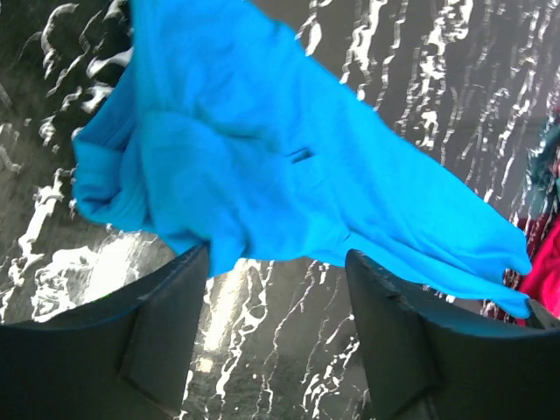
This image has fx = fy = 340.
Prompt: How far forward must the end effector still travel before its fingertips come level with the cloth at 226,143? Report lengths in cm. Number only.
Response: 9

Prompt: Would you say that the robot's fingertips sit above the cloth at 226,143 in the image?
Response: no

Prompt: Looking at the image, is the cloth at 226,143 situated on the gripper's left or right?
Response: left

